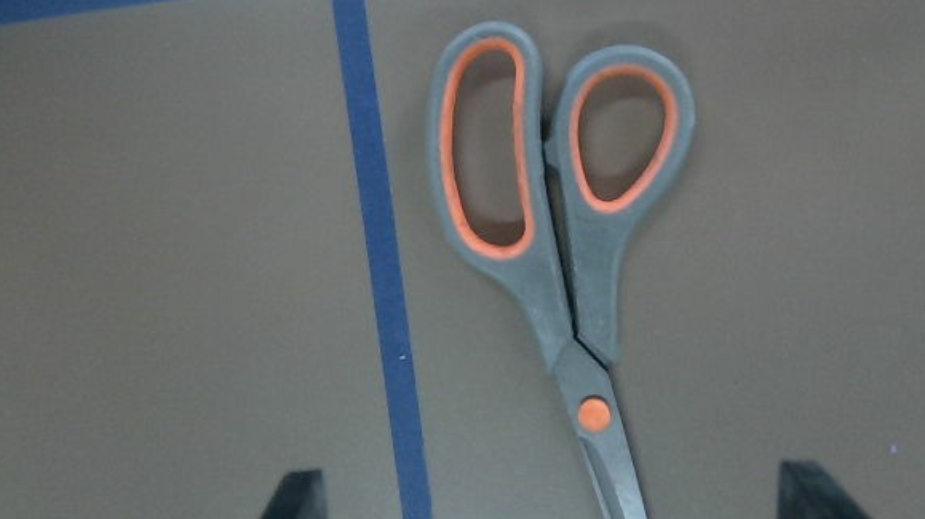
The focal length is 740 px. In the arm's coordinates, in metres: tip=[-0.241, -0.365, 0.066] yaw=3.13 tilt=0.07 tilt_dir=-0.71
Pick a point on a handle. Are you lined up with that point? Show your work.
Handle: pixel (526, 264)
Where the gripper would land: (544, 386)
Error right in the image ≈ -0.005 m
Error up in the image ≈ 0.040 m
Image right, in the arm's axes = (cos(yaw), sin(yaw)) = (cos(3.13), sin(3.13)) = (-1.000, 0.012)
Image up, in the arm's axes = (-sin(yaw), cos(yaw)) = (-0.012, -1.000)
Move = error right × image right + error up × image up = -0.005 × (-1.000, 0.012) + 0.040 × (-0.012, -1.000) = (0.005, -0.040) m
Target = tip + move = (-0.241, -0.365) + (0.005, -0.040) = (-0.236, -0.405) m
Distance to move = √(0.005² + (-0.040)²) = 0.040 m
Lined up (within 0.02 m)? 0.040 ≥ 0.02, so no
